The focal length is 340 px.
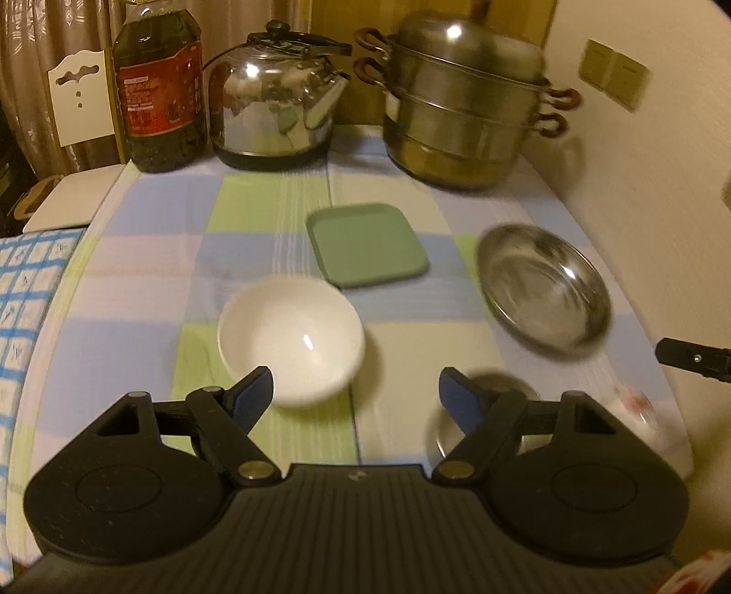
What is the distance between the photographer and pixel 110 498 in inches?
1.65

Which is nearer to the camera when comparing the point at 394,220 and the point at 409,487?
the point at 409,487

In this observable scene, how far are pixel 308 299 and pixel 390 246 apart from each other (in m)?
0.160

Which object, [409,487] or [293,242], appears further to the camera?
[293,242]

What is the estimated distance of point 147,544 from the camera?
0.114 feet

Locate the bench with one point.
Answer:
(34, 285)

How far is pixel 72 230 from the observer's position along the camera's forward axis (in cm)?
81.6

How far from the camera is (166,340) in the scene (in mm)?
322

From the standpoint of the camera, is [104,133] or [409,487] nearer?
[409,487]

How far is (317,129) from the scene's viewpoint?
0.511 m

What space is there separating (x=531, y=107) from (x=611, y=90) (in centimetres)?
19.3

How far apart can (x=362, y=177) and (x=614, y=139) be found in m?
0.463

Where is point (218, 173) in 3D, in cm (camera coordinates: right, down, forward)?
(-23.2, -19.6, 52.2)

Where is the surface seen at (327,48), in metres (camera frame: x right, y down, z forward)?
(-0.046, -0.391, 0.455)

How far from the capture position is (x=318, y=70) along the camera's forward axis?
45.4 centimetres

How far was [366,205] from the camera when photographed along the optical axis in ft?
1.565

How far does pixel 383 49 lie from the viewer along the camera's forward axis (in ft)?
1.524

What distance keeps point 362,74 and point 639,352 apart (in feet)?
2.054
